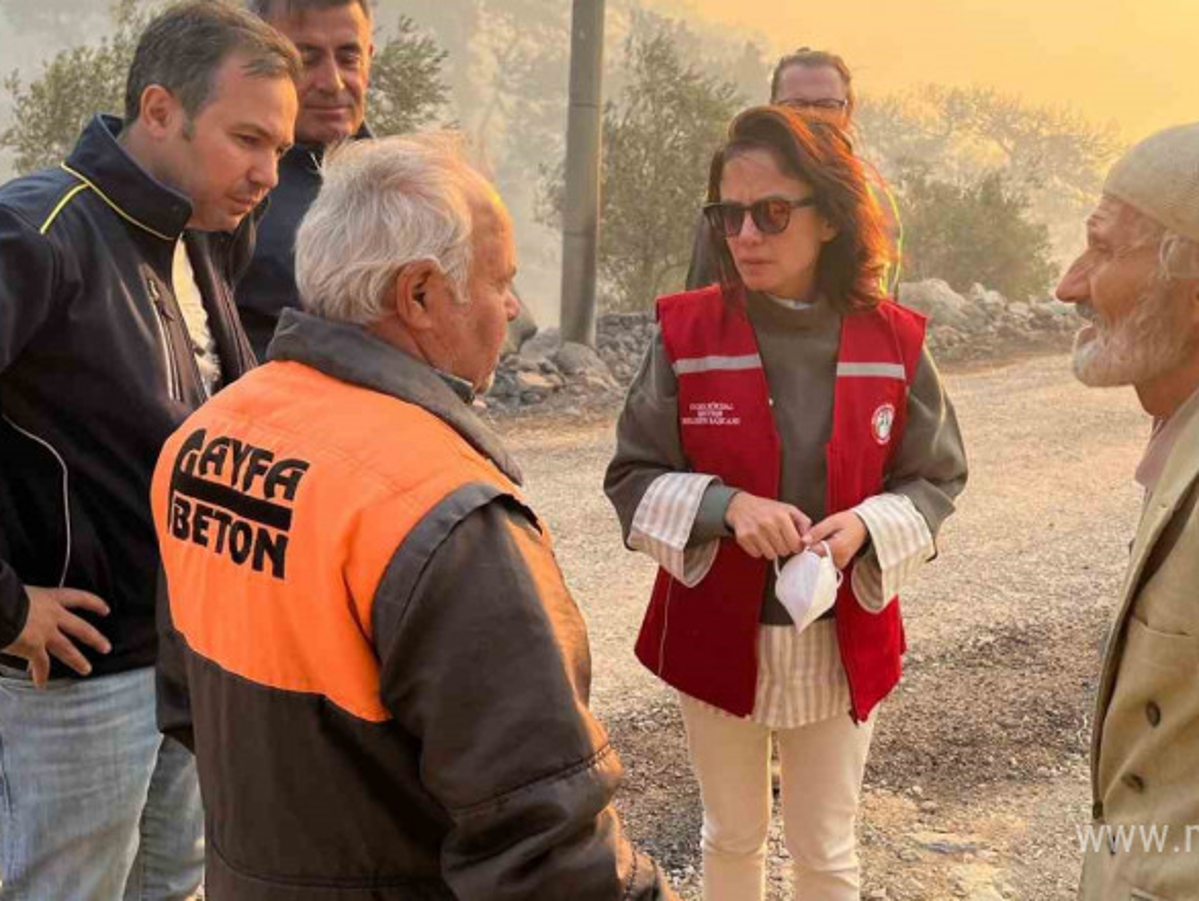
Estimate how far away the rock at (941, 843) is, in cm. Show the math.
Endpoints: (912, 842), (980, 845)
Physical span: about 22.1 cm
Span in the image = sqrt((980 - 912)^2 + (845 - 842)^2) = 68 px
Focal length: about 1290 px
Distance from the camera = focal length * physical span / span in the image = 1290 * 22.1 / 68 = 419.3 cm
